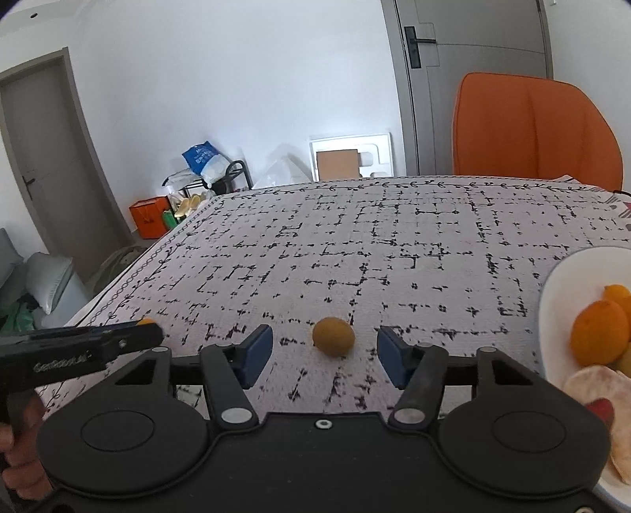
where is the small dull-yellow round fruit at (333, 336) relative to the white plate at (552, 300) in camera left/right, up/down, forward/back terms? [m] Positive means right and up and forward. (-0.135, -0.023, 0.042)
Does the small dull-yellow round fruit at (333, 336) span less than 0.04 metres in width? Yep
